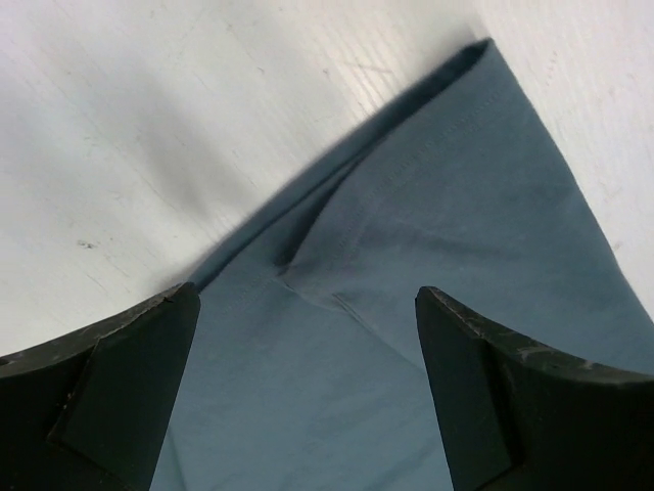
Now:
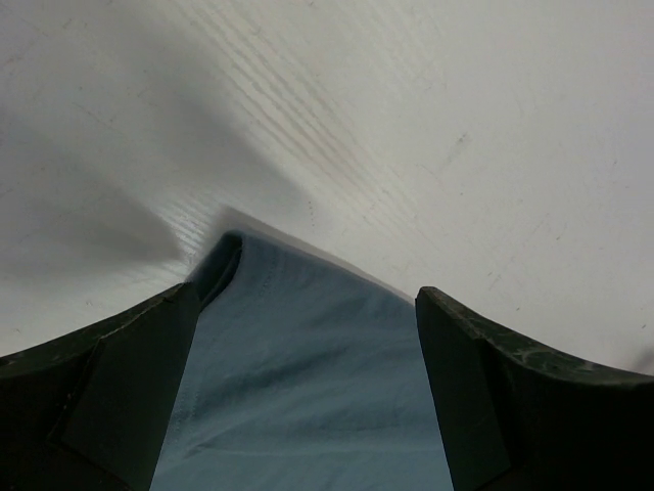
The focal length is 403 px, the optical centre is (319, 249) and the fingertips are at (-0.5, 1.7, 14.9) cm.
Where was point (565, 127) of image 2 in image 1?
out of view
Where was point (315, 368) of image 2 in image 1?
[483, 259]
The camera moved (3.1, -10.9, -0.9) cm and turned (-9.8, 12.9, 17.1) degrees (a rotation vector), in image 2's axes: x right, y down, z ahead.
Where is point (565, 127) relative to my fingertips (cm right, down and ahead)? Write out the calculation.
Match in image 1: out of view, so can't triangulate
Depth: about 22.6 cm
Right of the camera: about 14.0 cm
Down from the camera: about -6.9 cm
From the fingertips = (right, down, depth) - fingertips = (14.0, -6.9, 22.6) - (-0.5, 1.7, 14.9) = (14.5, -8.6, 7.7) cm
Would closing now pinch that exact spot? no
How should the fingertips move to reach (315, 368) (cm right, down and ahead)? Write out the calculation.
Match in image 1: (483, 259)
Lens distortion: small
Corrected for the turn = (483, 259) rotated by (9.8, -12.9, -17.1) degrees = (374, 158)
Shift in y = 158 - 368 = -210 px
Pixels from centre = 158 - 249 = -91 px
Depth = (focal length * move down - pixels from centre * move ahead) / shift = (403 * (-10.9) - (-91) * (-0.9)) / (-210) = (-4392.7 - 81.9) / (-210) = -4474.6 / (-210) = 21.3 cm
Right of the camera = (x - centre x) * depth / focal length = (315 - 319) * 21.3 / 403 = -0.2 cm
Down from the camera = (y - centre y) * depth / focal length = (368 - 249) * 21.3 / 403 = 6.3 cm
From the fingertips = (right, down, depth) - fingertips = (-0.2, 6.3, 21.3) - (-0.5, 1.7, 14.9) = (0.3, 4.6, 6.4) cm
Would closing now pinch that exact spot? no
